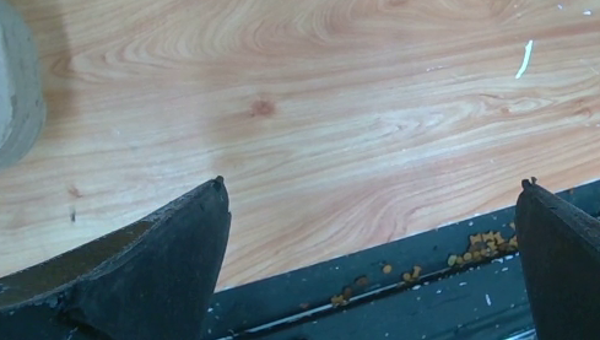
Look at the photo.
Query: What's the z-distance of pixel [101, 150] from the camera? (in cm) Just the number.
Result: 36.6
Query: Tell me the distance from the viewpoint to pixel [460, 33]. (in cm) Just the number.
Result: 38.9
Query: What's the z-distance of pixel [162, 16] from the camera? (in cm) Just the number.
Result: 36.5
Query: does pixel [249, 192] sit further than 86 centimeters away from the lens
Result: No.
